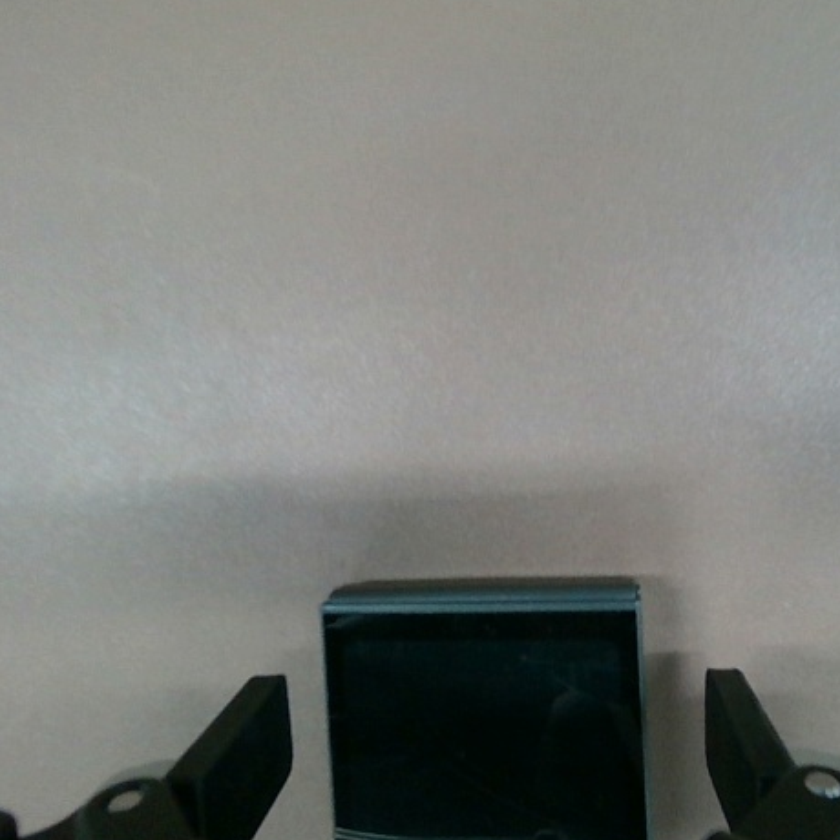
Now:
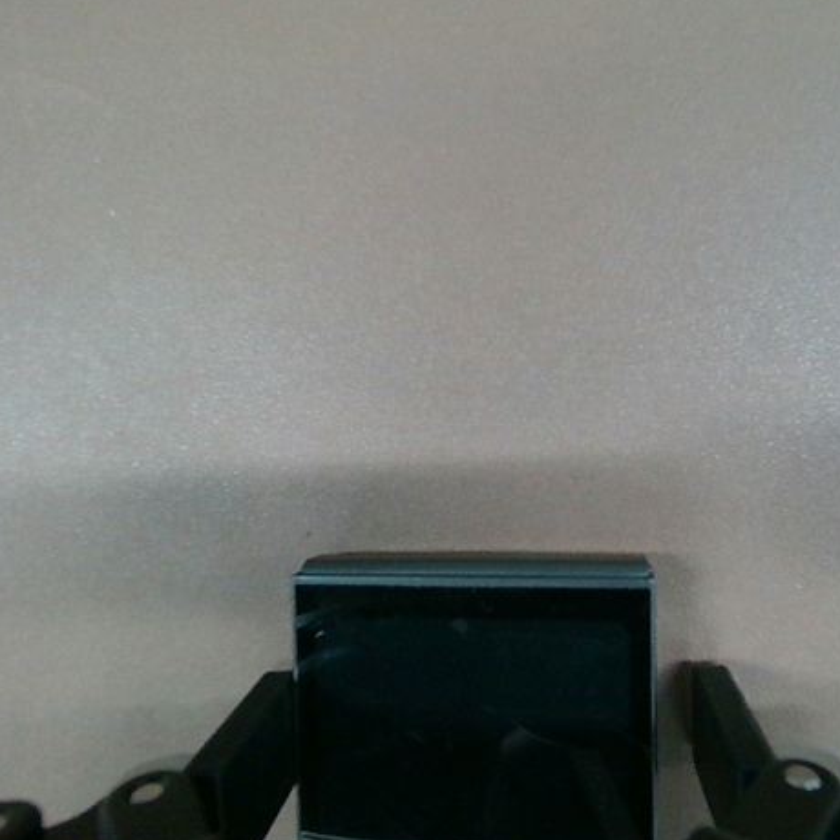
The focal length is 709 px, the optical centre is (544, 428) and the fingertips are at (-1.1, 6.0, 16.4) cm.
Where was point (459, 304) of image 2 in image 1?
[469, 329]
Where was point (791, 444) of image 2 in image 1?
[781, 443]
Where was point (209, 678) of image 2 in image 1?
[244, 664]
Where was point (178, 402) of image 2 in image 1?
[224, 449]
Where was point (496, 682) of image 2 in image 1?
[502, 695]
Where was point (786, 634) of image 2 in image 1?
[781, 622]
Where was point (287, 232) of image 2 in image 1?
[315, 291]
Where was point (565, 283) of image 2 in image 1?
[566, 299]
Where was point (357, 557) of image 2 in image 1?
[377, 586]
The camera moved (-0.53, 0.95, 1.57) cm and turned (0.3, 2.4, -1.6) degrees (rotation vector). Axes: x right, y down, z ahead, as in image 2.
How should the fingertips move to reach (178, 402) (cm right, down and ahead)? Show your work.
Match in image 1: (224, 449)
Lens distortion: small
Without the rotation = (224, 449) rotated by (-0.3, -2.4, 1.6) degrees = (187, 444)
Disparity in y = 444 − 402 = 42 px
Pixels from centre = 444 − 428 = 16 px
Depth = (focal length × move down − pixels from centre × move ahead) ÷ disparity = (709 × 0.95 − 16 × 1.57) ÷ 42 = (673.55 − 25.12) ÷ 42 = 648.43 ÷ 42 = 15.4 cm
Right of the camera = (x − centre x) × depth ÷ focal length = (178 − 544) × 15.4 ÷ 709 = -7.9 cm
Down from the camera = (y − centre y) × depth ÷ focal length = (402 − 428) × 15.4 ÷ 709 = -0.6 cm
Offset = (right, down, depth) − fingertips = (-7.9, -0.6, 15.4) − (-1.1, 6.0, 16.4) = (-6.8, -6.6, -1.0) cm
Would closing now pinch that exact spot? no
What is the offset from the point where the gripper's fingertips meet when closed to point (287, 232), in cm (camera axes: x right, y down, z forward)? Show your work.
Match in image 1: (315, 291)
Lens distortion: small
Without the rotation = (315, 291) rotated by (-0.3, -2.4, 1.6) degrees = (286, 286)
Disparity in y = 286 − 232 = 54 px
Pixels from centre = 286 − 428 = -142 px
Depth = (focal length × move down − pixels from centre × move ahead) ÷ disparity = (709 × 0.95 − (-142) × 1.57) ÷ 54 = (673.55 − (-222.94)) ÷ 54 = 896.49 ÷ 54 = 16.6 cm
Right of the camera = (x − centre x) × depth ÷ focal length = (287 − 544) × 16.6 ÷ 709 = -6.0 cm
Down from the camera = (y − centre y) × depth ÷ focal length = (232 − 428) × 16.6 ÷ 709 = -4.6 cm
Offset = (right, down, depth) − fingertips = (-6.0, -4.6, 16.6) − (-1.1, 6.0, 16.4) = (-4.9, -10.6, 0.2) cm
Would closing now pinch that exact spot? no
